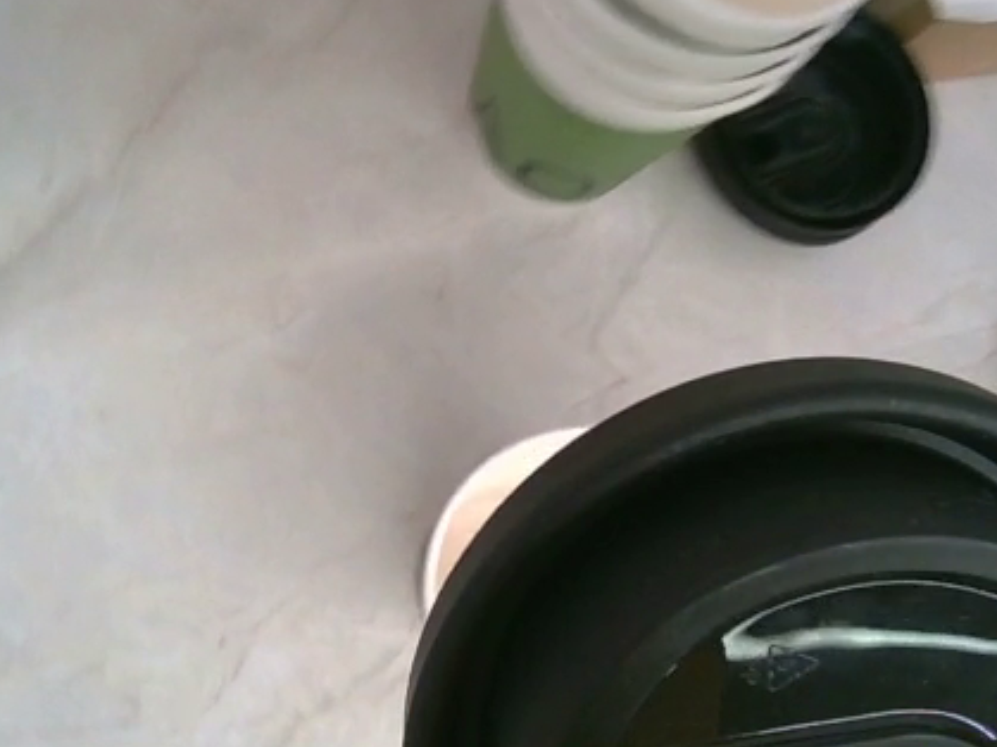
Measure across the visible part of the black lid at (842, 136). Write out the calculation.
Physical size ≈ 8.7 cm
Edge pixels: (741, 212), (920, 78)
Apparent size = sqrt((920 - 741)^2 + (212 - 78)^2) = 224 px
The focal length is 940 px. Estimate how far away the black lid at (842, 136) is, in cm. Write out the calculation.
Distance = focal length * physical size / apparent size = 940 * 8.7 / 224 = 36.5 cm
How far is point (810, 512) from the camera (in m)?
0.082
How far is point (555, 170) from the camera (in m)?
0.310
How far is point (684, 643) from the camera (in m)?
0.079
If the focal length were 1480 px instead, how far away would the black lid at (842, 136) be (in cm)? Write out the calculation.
Distance = focal length * physical size / apparent size = 1480 * 8.7 / 224 = 57.5 cm
